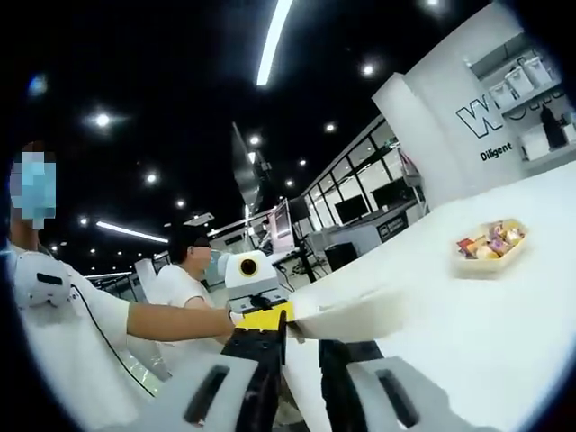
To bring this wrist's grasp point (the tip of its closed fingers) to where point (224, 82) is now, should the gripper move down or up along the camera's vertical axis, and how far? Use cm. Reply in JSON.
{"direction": "up", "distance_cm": 168.5}

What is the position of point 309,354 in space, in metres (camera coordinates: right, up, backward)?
(0.019, -0.223, -0.274)

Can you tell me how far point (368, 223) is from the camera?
90.11 inches

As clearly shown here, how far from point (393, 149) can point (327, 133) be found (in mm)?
1418

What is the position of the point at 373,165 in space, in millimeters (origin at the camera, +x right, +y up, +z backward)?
(1630, 1294, -3723)

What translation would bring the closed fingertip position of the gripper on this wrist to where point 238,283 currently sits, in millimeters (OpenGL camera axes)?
(-95, -27, -124)

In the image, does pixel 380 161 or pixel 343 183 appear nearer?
pixel 380 161

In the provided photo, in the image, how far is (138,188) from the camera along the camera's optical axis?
245.7cm

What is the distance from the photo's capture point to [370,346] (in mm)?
65

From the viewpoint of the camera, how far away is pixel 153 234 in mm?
4069

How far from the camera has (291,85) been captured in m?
2.04

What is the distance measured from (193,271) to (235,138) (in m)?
0.68

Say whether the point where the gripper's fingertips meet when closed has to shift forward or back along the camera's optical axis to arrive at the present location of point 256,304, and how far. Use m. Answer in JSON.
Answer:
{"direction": "forward", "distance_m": 0.117}

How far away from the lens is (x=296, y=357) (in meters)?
0.27

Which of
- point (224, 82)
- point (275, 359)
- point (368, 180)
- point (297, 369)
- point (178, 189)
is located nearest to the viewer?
point (275, 359)

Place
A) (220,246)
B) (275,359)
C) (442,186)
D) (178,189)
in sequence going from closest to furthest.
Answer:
(275,359) < (442,186) < (178,189) < (220,246)

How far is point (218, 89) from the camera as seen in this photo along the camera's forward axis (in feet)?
5.43

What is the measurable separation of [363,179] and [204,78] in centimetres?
377.3

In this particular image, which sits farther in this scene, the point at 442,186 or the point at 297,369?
the point at 442,186

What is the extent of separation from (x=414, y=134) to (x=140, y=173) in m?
4.19

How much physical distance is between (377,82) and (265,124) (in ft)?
6.63

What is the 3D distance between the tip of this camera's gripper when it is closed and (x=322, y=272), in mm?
3840

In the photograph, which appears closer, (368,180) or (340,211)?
(340,211)

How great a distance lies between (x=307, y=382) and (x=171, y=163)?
3311 millimetres

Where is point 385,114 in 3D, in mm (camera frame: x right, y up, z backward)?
(1343, 1699, -2336)

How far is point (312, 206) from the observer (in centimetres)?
543.9

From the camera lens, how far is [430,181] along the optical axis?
2.11 metres
